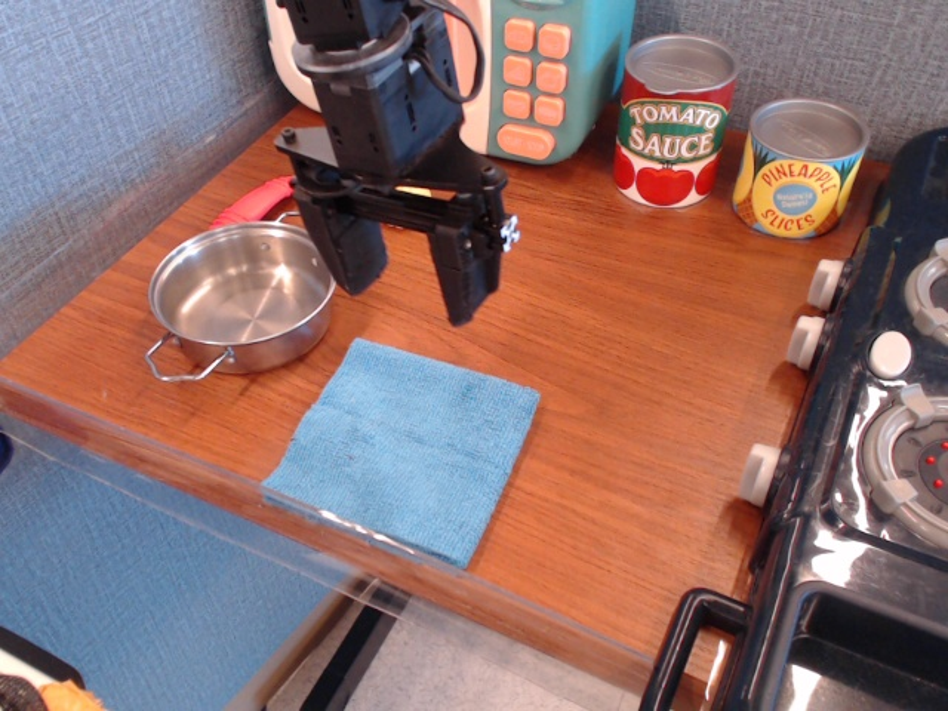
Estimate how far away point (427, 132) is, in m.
0.321
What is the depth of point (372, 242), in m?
0.376
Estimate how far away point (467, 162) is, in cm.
31.2
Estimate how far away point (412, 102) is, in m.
0.309
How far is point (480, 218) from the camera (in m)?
0.317
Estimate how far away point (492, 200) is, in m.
0.307
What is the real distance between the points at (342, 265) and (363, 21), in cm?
11.1
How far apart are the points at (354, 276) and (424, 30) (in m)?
0.108
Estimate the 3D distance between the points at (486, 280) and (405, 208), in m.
0.044
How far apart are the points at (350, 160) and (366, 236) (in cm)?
5.6
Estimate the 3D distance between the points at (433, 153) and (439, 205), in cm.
1.9
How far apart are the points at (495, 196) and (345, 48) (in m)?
0.068
